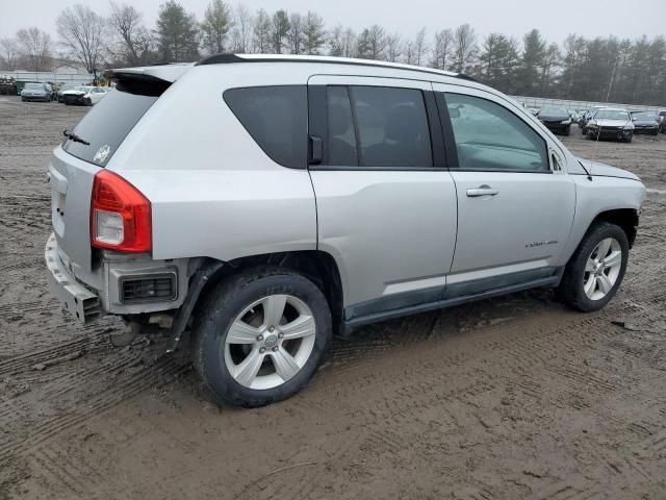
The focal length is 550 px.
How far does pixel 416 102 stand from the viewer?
3.52 m

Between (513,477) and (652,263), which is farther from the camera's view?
(652,263)

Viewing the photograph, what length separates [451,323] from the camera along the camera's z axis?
14.5 ft

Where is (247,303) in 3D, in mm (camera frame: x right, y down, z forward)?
(-459, 287, 2938)

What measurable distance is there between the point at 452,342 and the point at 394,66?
2010 millimetres

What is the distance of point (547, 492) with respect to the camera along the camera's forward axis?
102 inches

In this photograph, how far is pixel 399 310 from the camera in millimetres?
3572

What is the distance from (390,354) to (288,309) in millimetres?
990

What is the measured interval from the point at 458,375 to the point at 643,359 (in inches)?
56.6

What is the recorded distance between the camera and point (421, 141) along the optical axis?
352 centimetres

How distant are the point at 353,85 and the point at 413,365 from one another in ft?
6.14

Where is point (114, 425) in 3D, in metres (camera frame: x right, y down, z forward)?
(-1.18, 0.95, 2.98)

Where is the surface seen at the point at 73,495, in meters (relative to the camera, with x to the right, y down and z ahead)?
(-1.16, 1.10, 2.46)

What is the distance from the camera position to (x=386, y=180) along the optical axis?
3260 mm

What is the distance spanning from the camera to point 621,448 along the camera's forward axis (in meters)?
2.93

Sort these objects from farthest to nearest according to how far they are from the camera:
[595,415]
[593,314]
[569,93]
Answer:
1. [569,93]
2. [593,314]
3. [595,415]

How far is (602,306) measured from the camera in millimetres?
4812

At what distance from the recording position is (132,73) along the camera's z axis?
3059mm

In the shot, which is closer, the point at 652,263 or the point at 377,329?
the point at 377,329

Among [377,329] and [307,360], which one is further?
[377,329]

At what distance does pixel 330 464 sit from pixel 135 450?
38.9 inches

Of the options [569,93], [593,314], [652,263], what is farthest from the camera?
[569,93]

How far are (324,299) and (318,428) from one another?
719mm
